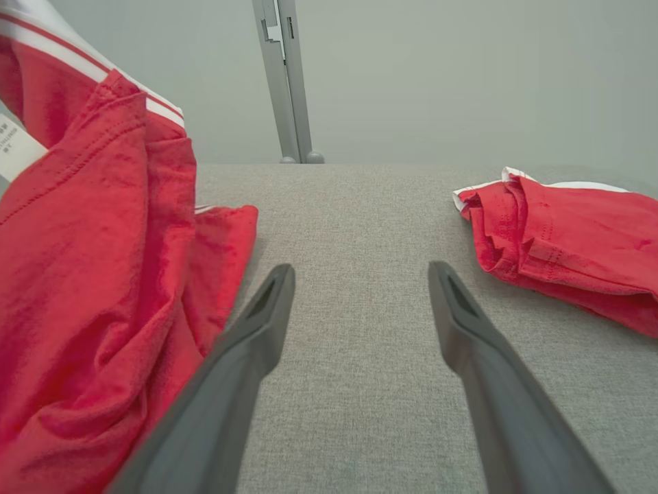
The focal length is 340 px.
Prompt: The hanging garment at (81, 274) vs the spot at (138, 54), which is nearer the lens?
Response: the hanging garment at (81, 274)

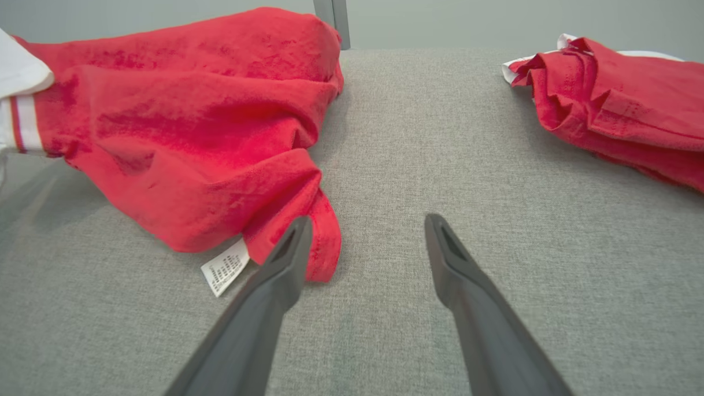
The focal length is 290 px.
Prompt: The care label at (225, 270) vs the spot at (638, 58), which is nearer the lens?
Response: the care label at (225, 270)

